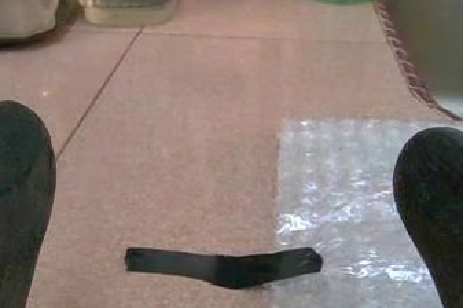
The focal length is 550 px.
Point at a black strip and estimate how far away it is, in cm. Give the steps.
Location: (221, 267)
Opposite edges: (127, 268), (320, 268)
Apparent size = 320 - 127 = 193 px
Physical size ≈ 7.5 cm
Distance = focal length · physical size / apparent size = 550 · 7.5 / 193 = 21.4 cm
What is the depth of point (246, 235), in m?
0.230
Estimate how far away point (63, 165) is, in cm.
28.1
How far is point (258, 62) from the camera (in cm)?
38.3
